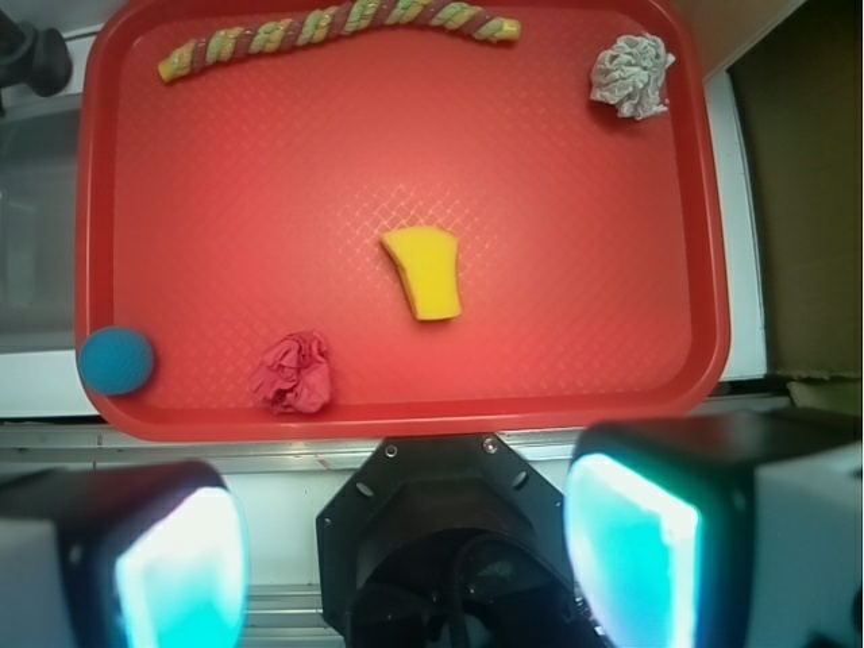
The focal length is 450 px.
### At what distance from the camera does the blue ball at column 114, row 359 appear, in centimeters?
approx. 25.2cm

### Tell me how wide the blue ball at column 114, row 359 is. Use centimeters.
approx. 4.1cm

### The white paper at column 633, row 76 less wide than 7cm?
yes

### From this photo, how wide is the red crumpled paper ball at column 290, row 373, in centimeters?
approx. 4.6cm

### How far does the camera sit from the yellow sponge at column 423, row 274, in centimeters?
approx. 27.2cm

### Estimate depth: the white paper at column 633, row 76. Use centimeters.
approx. 25.5cm

